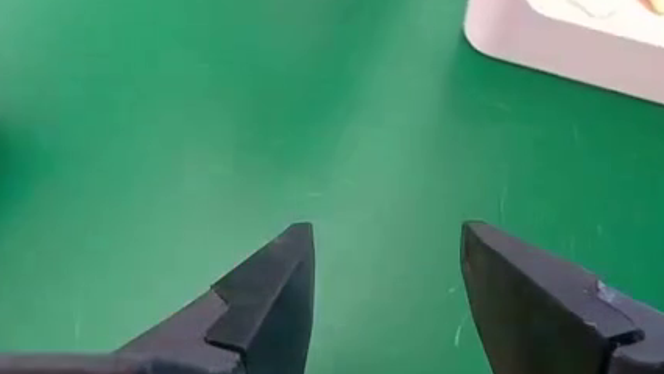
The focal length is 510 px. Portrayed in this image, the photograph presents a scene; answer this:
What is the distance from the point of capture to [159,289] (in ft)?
0.948

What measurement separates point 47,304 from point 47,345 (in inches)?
0.86

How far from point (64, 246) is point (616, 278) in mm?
321

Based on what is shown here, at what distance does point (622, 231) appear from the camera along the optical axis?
0.992 feet

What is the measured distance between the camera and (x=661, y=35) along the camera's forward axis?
33.8cm

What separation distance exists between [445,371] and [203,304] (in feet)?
0.774

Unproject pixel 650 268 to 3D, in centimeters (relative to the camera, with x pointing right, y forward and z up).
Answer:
(18.7, 29.5, -4.8)

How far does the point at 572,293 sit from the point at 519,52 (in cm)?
28.0

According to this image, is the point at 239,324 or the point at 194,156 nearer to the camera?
the point at 239,324

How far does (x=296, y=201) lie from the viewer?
12.13 inches

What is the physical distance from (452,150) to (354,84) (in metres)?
0.078

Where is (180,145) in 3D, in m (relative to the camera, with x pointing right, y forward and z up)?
(-0.096, 0.320, 0.026)

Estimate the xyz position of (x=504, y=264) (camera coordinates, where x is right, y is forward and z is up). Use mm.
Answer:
(28, 83, -13)

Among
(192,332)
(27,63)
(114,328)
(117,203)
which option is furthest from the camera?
(27,63)

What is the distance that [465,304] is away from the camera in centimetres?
28.8

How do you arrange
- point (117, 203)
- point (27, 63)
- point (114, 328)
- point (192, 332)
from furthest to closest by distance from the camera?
point (27, 63) → point (117, 203) → point (114, 328) → point (192, 332)

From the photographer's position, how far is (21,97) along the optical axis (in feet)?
1.085

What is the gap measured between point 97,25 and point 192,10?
6.7 cm

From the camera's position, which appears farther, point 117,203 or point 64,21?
point 64,21

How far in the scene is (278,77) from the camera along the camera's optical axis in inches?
13.35

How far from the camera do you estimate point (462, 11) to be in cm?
36.0

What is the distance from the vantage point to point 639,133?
326 mm

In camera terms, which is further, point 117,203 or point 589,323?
point 117,203
